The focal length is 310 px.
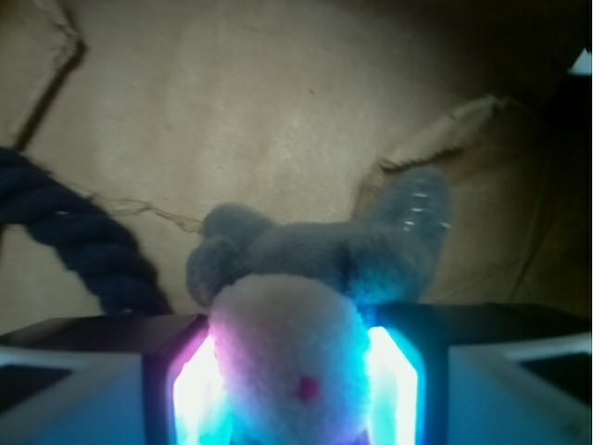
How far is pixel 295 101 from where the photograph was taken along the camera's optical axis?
0.09 metres

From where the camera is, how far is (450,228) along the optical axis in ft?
0.29

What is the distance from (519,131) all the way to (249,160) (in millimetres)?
79

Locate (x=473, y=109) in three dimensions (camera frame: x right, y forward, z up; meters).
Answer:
(0.056, 0.085, 0.034)

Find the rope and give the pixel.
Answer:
(74,242)

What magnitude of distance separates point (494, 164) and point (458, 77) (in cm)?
2.8

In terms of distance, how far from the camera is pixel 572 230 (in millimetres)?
80

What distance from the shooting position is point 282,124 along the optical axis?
0.293 feet

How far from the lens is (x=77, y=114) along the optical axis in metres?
0.09

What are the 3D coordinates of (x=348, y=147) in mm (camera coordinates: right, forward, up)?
(20, 90, 23)

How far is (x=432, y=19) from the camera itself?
84mm

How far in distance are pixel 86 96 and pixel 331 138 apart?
0.242 feet

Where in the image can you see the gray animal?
(306, 251)

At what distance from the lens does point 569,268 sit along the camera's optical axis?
0.264ft

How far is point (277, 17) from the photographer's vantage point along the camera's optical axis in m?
0.09
